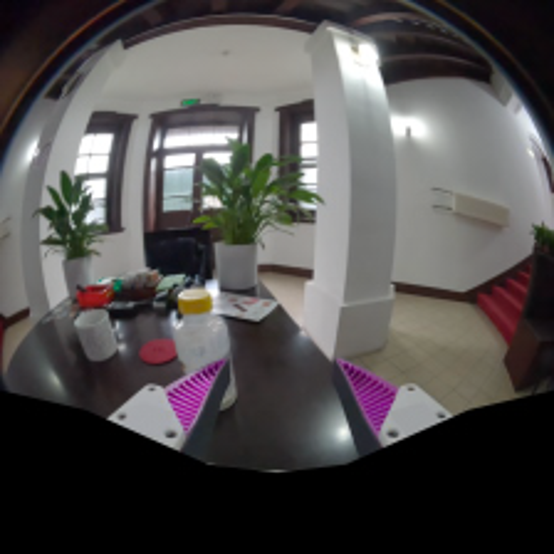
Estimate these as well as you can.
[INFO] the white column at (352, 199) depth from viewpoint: 45.4 inches
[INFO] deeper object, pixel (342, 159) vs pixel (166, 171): pixel (166, 171)
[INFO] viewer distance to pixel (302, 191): 27.8 inches
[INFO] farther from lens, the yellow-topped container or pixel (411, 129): pixel (411, 129)
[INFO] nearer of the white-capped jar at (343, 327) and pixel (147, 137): no white-capped jar visible
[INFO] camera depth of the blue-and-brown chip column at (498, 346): not in the image
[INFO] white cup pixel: (97, 335)
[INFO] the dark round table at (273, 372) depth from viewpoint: 13.6 inches
